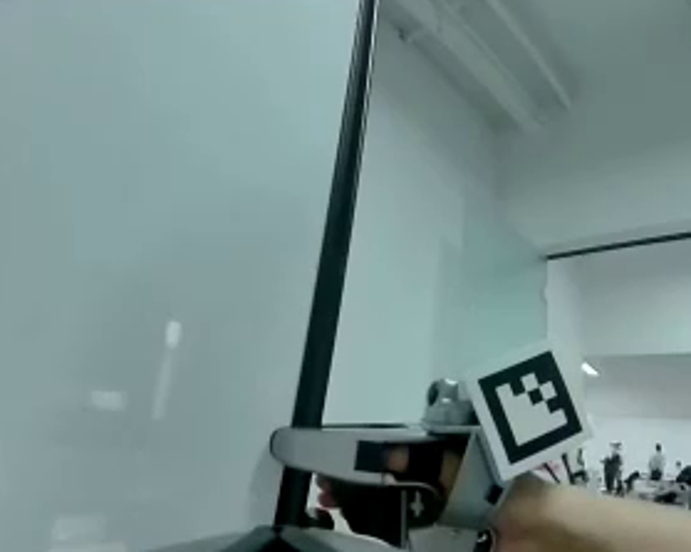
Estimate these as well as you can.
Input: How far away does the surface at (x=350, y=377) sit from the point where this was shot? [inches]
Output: 53.9 inches
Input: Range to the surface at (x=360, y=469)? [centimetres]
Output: 19.9 centimetres
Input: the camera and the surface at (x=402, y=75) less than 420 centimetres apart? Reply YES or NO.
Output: YES
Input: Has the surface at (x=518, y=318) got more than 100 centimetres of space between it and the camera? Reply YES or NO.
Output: YES
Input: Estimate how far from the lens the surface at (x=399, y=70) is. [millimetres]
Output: 2021 millimetres
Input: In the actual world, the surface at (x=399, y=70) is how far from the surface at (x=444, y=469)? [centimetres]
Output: 222.1 centimetres
